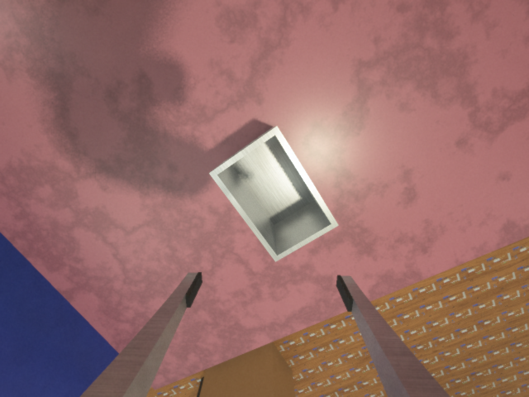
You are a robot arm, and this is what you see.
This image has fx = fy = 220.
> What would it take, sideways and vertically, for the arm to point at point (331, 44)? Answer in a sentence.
That's 2.8 inches to the right and 7.1 inches up.
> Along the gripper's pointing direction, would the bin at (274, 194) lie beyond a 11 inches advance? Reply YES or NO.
NO
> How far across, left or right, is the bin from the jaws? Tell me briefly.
From here, 0.2 inches to the right.
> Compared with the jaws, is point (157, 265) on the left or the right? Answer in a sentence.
That's left.
